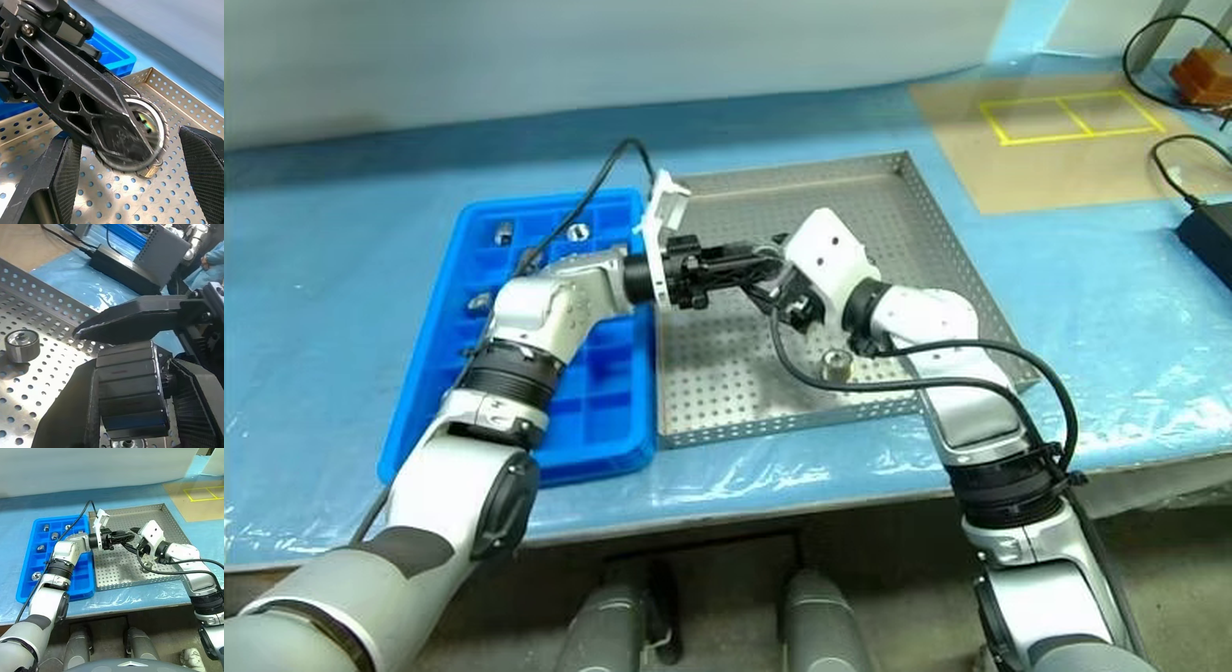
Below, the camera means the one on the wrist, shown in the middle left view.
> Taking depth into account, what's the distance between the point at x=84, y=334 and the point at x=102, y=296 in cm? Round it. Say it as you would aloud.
Forty-three centimetres.
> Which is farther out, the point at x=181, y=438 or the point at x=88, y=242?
The point at x=88, y=242.
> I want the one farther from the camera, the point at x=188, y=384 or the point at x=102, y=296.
The point at x=102, y=296.
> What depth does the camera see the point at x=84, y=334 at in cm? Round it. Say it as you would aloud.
Eleven centimetres.
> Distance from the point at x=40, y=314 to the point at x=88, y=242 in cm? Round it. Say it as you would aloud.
Sixty-three centimetres.
